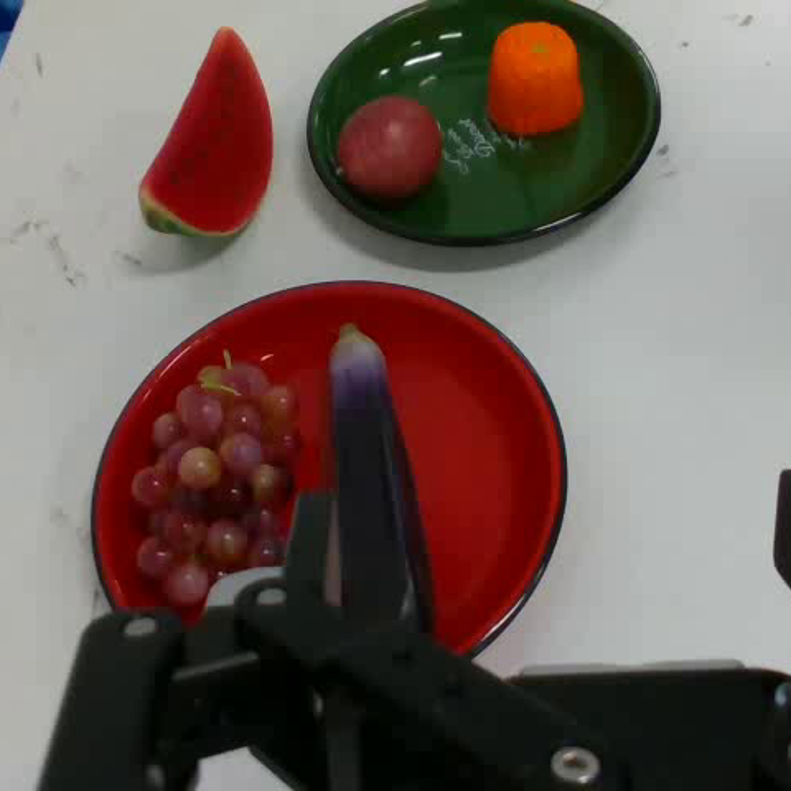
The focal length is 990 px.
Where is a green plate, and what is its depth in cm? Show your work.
Position in the image: (503, 188)
Edge pixels: (308, 122), (658, 122)
Apparent span = 658 - 308 = 350 px
Real span ≈ 21.5 cm
Depth = focal length × real span / apparent span = 990 × 21.5 / 350 = 60.8 cm
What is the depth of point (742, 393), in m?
0.526
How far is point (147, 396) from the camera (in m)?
0.531
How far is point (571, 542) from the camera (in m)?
0.492
